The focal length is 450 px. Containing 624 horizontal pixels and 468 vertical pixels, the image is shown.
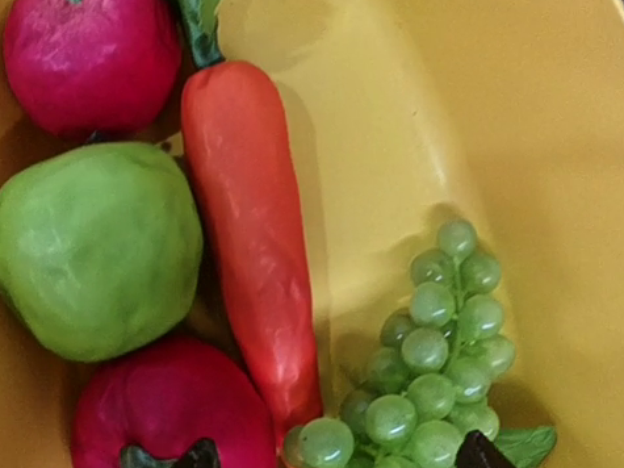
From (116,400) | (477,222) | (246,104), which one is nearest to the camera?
(116,400)

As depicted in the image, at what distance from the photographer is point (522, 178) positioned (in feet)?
0.501

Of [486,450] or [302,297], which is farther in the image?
[302,297]

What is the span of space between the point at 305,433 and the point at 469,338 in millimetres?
74

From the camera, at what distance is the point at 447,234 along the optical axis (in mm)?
187

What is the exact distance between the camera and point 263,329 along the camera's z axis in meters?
0.160

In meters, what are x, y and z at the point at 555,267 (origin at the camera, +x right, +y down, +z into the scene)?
(0.088, 0.013, 0.147)

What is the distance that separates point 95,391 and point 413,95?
7.05 inches

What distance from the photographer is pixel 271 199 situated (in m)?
0.157

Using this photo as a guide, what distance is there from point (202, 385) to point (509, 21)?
155mm

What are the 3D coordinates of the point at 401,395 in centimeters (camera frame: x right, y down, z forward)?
(3.3, 6.0, 15.8)

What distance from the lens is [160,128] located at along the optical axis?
0.614ft

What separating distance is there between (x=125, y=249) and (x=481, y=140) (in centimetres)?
13.8

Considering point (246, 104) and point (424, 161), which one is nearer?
point (246, 104)

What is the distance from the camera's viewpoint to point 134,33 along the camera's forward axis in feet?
0.449

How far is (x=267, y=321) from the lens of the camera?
0.525 ft

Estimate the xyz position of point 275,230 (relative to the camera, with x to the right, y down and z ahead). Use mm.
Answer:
(-13, -1, 158)

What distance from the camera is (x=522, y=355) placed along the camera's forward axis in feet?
0.588

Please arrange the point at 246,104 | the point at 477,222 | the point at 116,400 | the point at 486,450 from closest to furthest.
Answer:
the point at 486,450, the point at 116,400, the point at 246,104, the point at 477,222

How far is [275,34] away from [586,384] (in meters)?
0.200

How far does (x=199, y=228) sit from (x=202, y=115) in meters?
0.041

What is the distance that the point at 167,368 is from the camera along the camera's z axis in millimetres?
136

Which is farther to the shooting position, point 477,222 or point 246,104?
point 477,222
